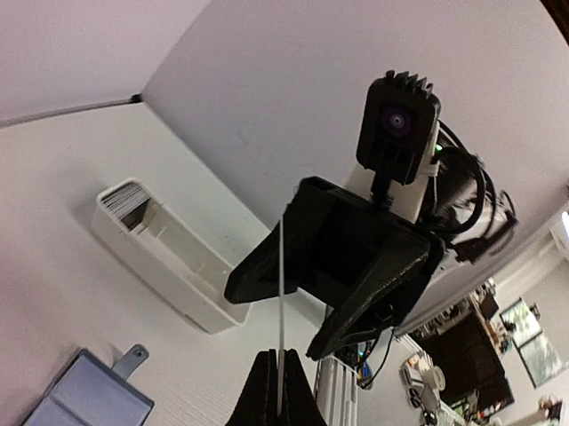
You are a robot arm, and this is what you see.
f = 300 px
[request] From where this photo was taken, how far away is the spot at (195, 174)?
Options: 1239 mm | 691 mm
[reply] 691 mm
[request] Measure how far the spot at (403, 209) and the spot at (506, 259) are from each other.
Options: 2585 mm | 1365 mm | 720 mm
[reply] 720 mm
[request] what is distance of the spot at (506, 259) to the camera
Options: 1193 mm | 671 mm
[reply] 671 mm
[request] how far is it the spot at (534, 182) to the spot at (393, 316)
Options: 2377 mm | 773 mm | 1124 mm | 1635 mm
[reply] 773 mm
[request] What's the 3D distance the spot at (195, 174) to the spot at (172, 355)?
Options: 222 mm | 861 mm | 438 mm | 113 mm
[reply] 438 mm
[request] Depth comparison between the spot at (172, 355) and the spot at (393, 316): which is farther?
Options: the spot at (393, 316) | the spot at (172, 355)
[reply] the spot at (172, 355)
